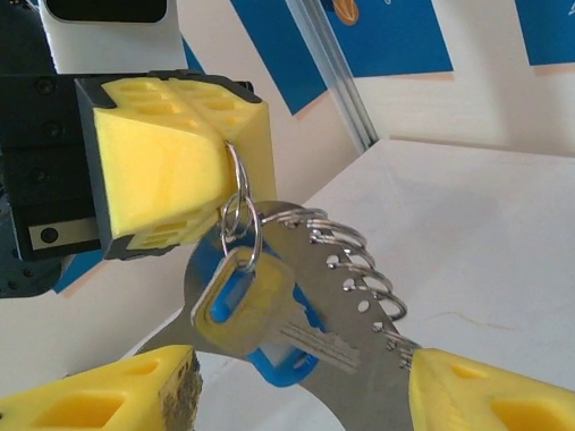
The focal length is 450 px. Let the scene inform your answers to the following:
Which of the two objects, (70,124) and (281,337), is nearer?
(281,337)

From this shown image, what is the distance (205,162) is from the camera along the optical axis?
0.351 ft

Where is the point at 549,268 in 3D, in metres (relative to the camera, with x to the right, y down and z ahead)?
(0.281, 0.056, 0.468)

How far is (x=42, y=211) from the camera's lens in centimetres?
16.3

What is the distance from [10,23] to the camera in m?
0.210

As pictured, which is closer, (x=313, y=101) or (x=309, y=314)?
(x=309, y=314)

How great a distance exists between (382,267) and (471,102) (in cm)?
30.8

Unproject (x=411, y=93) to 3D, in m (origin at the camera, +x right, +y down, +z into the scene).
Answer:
(0.220, -0.217, 0.782)

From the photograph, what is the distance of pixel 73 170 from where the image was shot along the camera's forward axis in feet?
0.528

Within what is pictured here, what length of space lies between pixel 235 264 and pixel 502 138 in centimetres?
68.5

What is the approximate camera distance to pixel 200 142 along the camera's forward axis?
0.106 metres

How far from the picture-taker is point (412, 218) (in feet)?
2.139

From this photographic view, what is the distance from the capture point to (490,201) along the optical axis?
59.7cm

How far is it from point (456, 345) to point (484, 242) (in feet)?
0.504

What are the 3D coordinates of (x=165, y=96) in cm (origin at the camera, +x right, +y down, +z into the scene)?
(-3.7, -3.6, 13.4)

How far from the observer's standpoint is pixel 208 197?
0.109 m

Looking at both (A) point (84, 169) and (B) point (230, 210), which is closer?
(B) point (230, 210)

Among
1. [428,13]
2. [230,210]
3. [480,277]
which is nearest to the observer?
[230,210]

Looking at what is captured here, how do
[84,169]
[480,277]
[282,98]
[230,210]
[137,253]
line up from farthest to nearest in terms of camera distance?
[282,98]
[480,277]
[84,169]
[137,253]
[230,210]

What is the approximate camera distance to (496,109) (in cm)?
65.7

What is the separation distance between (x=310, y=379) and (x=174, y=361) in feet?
0.175

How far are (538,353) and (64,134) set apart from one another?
42.4 centimetres
